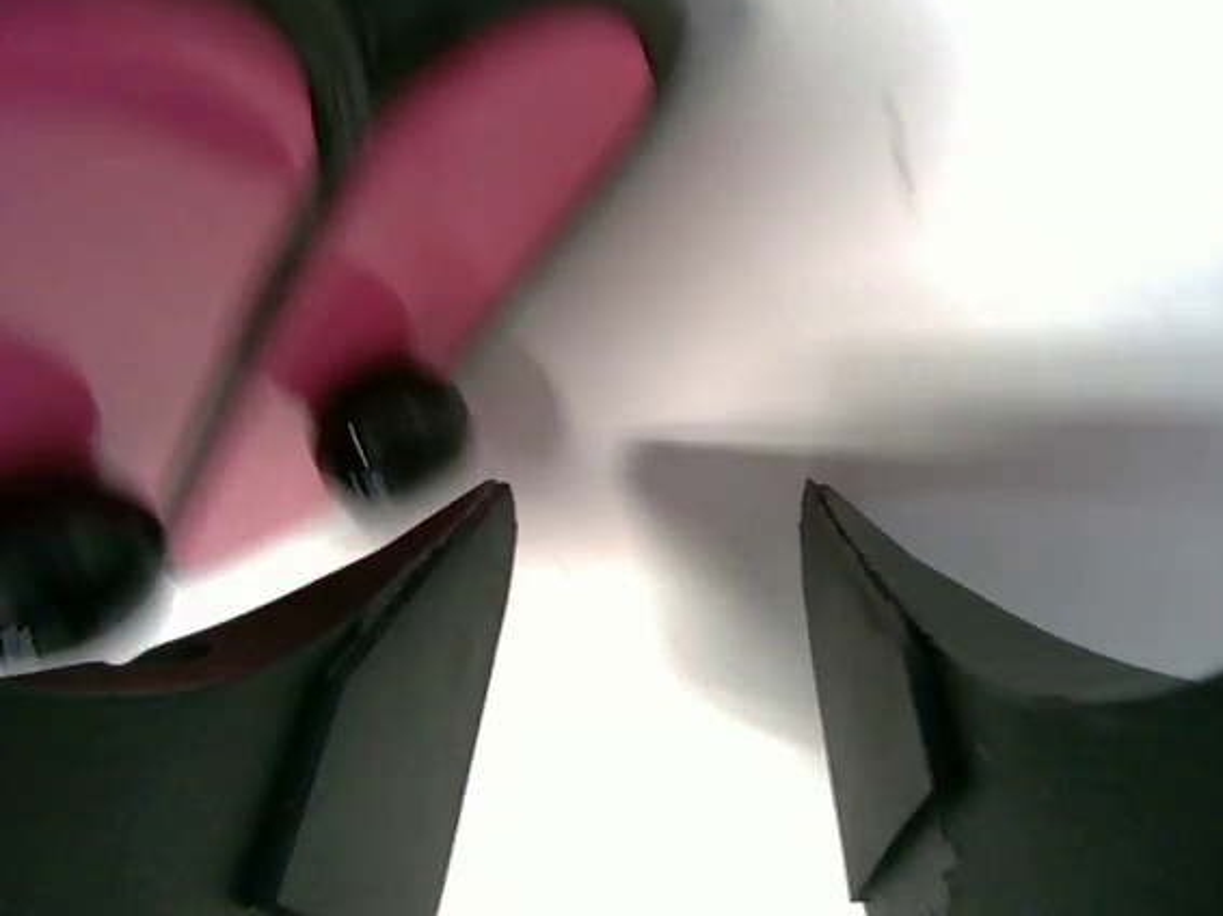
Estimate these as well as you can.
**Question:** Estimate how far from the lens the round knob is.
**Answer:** Roughly 6.1 inches

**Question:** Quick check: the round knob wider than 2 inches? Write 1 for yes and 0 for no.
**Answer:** 0

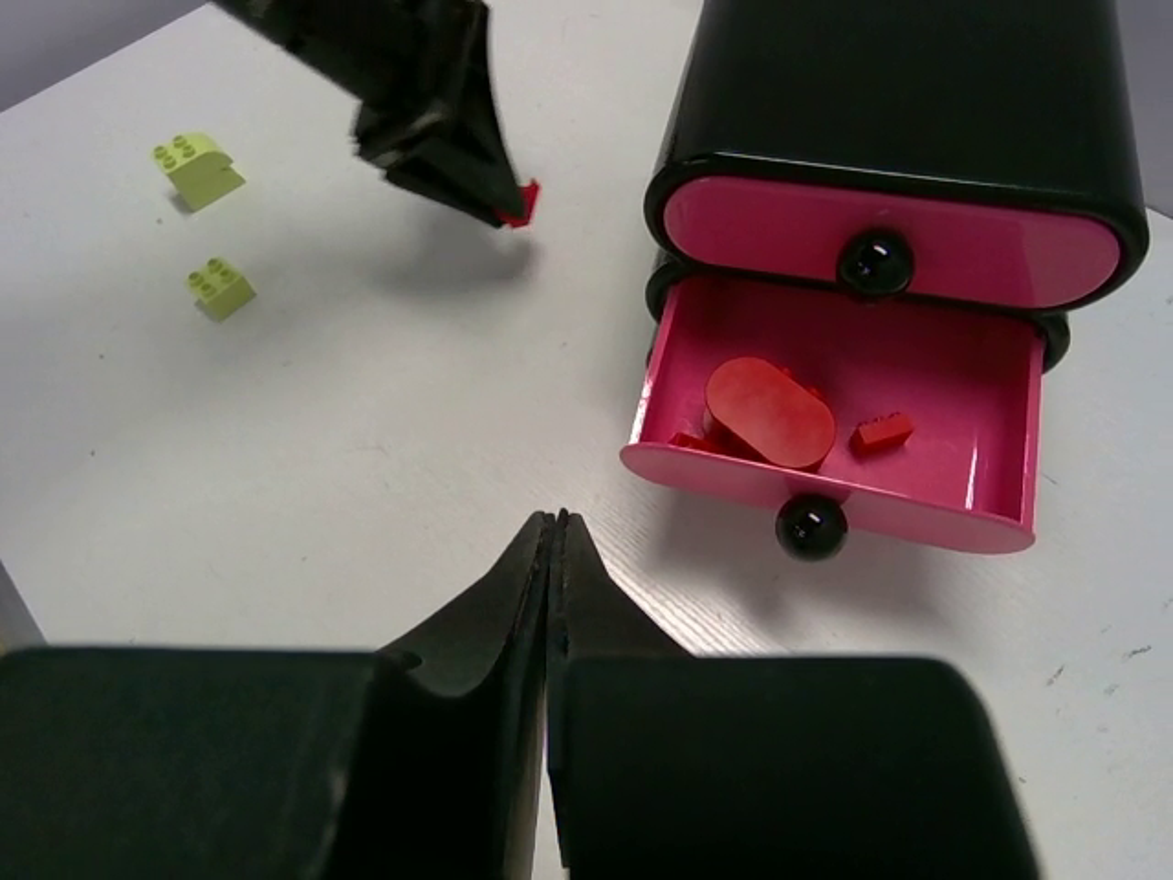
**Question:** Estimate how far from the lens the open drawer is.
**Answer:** Roughly 12.0 inches

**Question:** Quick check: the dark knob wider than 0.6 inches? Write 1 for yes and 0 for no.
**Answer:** 1

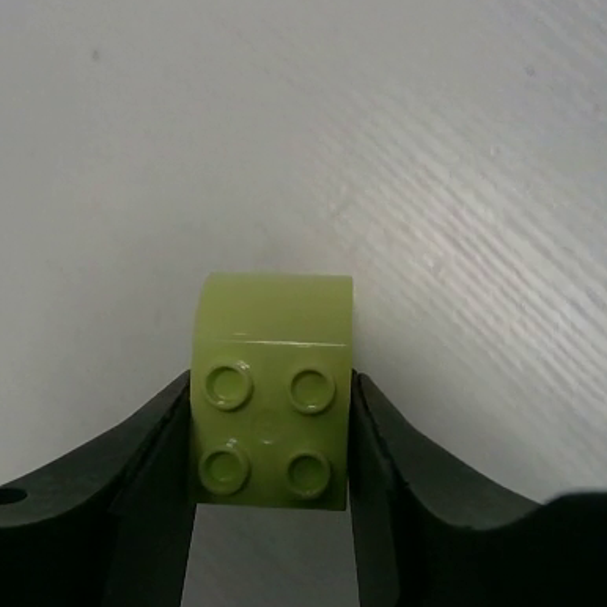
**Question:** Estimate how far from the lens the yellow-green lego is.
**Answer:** Roughly 4.7 inches

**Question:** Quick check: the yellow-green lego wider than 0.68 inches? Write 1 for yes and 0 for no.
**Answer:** 1

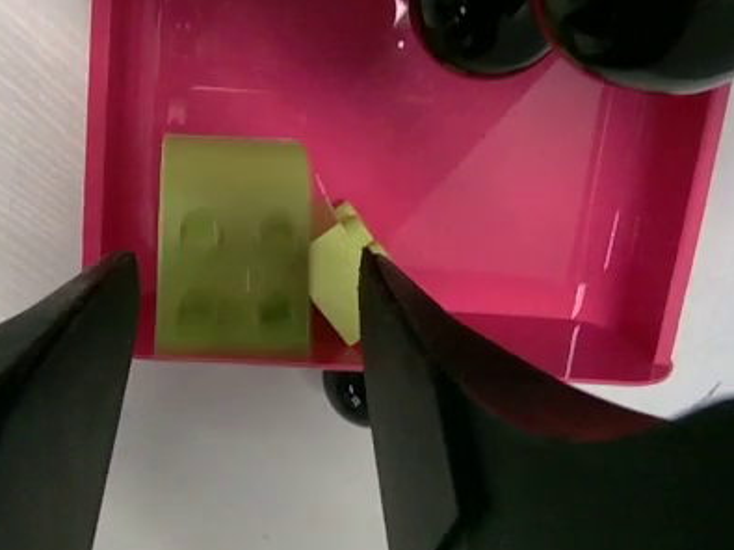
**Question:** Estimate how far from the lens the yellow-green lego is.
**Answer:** Roughly 7.7 inches

